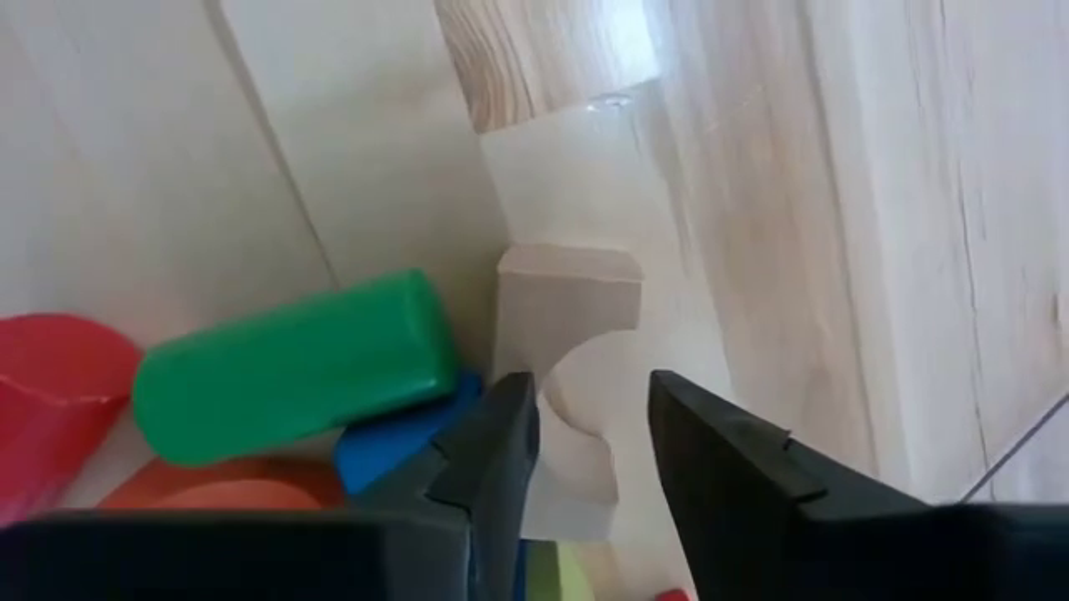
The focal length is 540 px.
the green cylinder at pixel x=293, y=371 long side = 0.07 meters
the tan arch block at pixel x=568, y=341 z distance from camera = 0.11 meters
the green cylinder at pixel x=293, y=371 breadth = 0.03 meters
